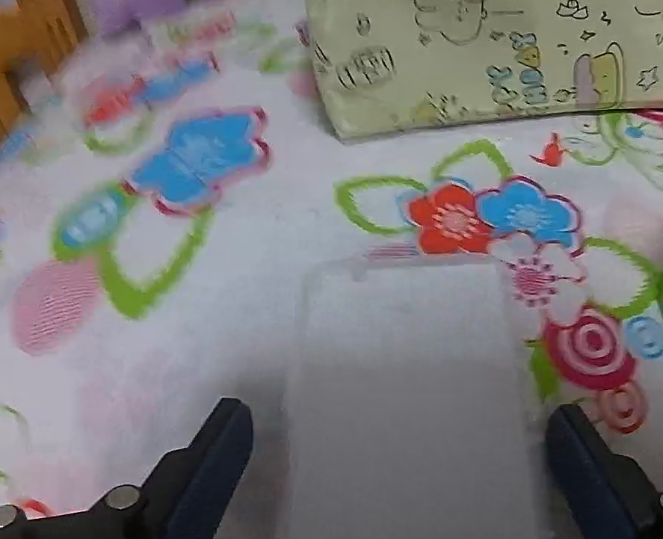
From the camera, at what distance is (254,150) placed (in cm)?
22.6

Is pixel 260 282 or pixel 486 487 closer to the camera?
pixel 486 487

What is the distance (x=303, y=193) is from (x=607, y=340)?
13.3 centimetres

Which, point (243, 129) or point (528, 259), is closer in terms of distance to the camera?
point (528, 259)

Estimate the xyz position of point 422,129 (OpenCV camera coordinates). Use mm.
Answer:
(43, -68, 212)

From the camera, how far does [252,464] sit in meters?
0.123

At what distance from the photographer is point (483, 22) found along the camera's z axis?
0.163 metres

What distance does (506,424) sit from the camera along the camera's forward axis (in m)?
0.091

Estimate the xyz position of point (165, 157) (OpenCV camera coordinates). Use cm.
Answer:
(-9.4, -6.2, 24.1)

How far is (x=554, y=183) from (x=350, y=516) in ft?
0.504

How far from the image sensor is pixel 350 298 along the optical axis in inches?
4.70

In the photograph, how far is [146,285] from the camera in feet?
0.585

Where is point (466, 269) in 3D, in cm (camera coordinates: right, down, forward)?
(3.5, 0.0, 11.8)

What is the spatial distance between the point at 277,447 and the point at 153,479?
0.052 metres

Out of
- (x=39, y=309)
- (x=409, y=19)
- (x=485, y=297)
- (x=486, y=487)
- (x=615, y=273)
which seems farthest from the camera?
(x=39, y=309)

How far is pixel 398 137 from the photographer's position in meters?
0.211

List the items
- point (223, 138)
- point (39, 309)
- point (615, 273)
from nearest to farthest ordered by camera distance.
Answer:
1. point (615, 273)
2. point (39, 309)
3. point (223, 138)

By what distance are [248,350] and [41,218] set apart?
179 mm

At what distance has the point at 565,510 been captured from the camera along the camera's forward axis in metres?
0.096

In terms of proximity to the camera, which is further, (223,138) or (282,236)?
(223,138)

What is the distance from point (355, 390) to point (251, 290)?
0.074 m

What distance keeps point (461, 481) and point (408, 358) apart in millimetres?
31

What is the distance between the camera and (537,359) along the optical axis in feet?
0.415
